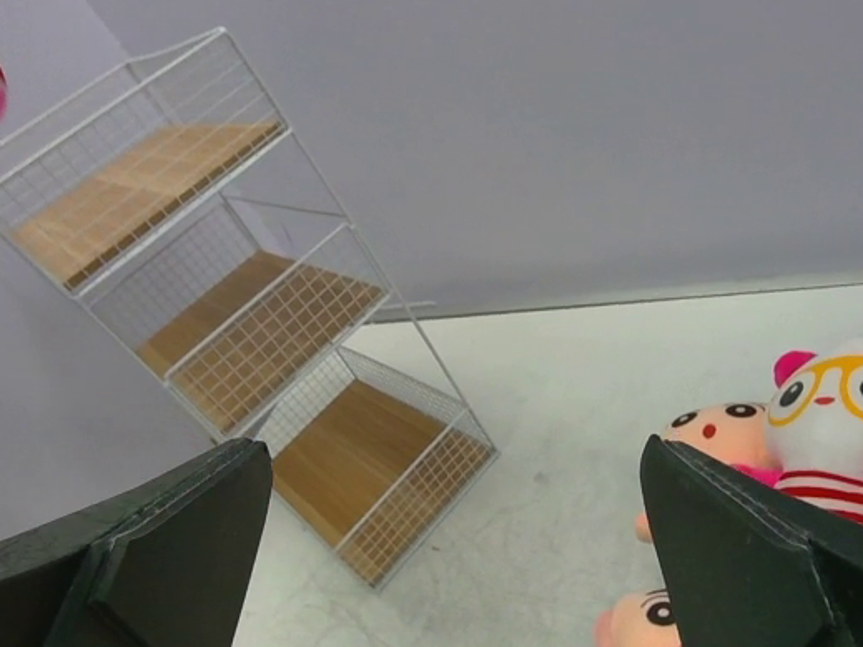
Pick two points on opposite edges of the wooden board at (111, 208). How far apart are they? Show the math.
True size ≈ 18.3 cm
Opposite edges: (38, 263), (227, 124)
Apparent size = √((227 - 38)² + (263 - 124)²) = 235 px
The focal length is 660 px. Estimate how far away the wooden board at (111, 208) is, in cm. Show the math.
Depth = focal length · true size / apparent size = 660 · 18.3 / 235 = 51.4 cm
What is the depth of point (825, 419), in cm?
40.9
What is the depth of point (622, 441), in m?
0.656
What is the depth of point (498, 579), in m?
0.608
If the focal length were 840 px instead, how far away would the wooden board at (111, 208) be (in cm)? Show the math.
Depth = focal length · true size / apparent size = 840 · 18.3 / 235 = 65.4 cm
